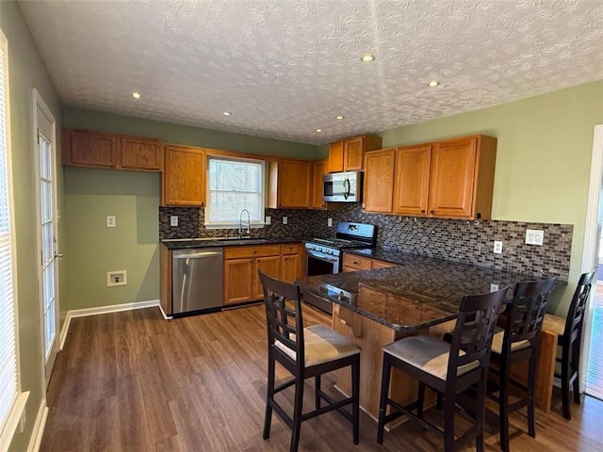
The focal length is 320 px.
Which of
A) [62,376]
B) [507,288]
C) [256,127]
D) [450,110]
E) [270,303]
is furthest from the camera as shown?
[256,127]

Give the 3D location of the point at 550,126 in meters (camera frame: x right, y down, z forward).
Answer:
(2.07, -0.82, 2.67)

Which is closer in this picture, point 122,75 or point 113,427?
point 113,427

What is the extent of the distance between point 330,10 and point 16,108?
1674 millimetres

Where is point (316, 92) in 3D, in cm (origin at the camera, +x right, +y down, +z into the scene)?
(13, -118, 284)

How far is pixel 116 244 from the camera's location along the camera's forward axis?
3930mm

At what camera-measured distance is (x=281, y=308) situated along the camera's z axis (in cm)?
175

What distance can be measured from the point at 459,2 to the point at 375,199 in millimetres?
2551

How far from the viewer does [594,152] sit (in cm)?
242

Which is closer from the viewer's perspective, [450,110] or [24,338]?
[24,338]

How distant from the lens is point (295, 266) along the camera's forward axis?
4.68m

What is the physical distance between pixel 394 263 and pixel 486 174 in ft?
3.94

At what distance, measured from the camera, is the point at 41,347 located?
82.1 inches

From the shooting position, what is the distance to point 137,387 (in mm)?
2445

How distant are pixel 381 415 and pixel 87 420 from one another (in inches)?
73.4

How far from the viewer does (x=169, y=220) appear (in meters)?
4.21

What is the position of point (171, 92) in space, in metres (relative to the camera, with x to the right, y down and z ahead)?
(-1.18, -1.21, 2.92)

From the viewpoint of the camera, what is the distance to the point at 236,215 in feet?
15.8

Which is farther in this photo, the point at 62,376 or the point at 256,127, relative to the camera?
the point at 256,127

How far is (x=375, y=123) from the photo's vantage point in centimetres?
385

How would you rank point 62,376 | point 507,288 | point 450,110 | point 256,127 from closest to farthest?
point 507,288 → point 62,376 → point 450,110 → point 256,127

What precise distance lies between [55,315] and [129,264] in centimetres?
120

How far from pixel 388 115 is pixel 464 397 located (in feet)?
8.85
